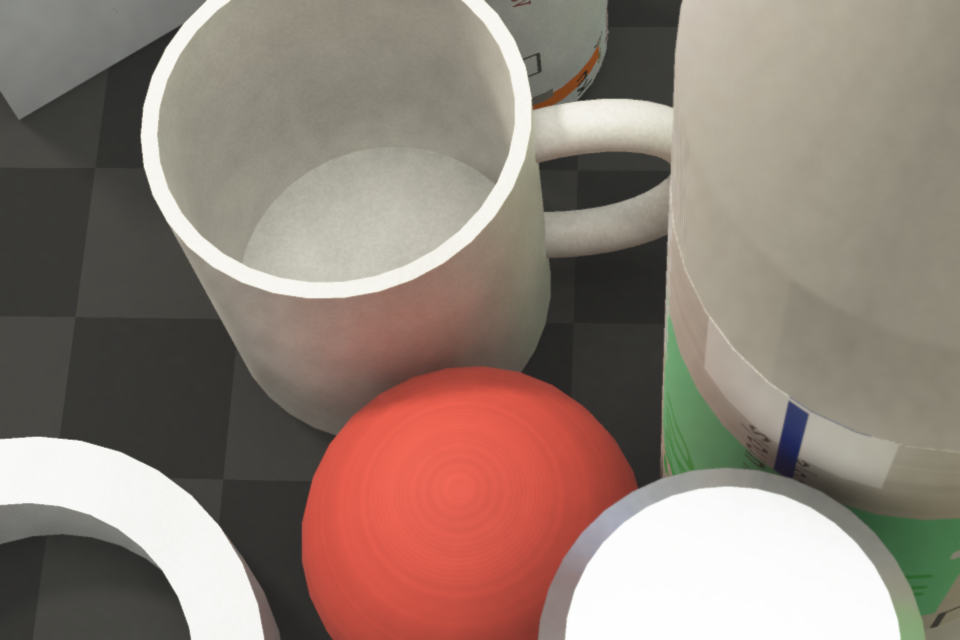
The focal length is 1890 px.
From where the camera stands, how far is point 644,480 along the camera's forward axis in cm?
40.3

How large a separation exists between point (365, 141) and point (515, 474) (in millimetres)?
119

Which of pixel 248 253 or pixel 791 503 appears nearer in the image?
pixel 791 503

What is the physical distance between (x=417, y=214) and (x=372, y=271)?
1.7 cm

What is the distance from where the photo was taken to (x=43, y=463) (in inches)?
15.34

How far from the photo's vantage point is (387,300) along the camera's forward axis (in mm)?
340

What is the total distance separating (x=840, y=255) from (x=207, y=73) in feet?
0.623

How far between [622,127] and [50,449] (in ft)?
0.447

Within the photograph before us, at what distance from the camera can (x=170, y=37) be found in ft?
1.488

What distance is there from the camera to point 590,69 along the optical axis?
428 millimetres

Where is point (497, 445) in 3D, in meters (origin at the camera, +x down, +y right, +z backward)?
(0.023, 0.003, -0.340)

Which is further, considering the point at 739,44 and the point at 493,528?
the point at 493,528

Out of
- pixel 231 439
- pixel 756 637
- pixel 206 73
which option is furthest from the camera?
pixel 231 439

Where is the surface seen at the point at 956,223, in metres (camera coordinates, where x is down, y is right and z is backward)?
(-0.010, 0.051, -0.201)

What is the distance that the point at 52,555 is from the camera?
407 millimetres

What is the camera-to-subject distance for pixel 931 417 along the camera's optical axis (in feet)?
0.772

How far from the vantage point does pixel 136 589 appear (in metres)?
0.403
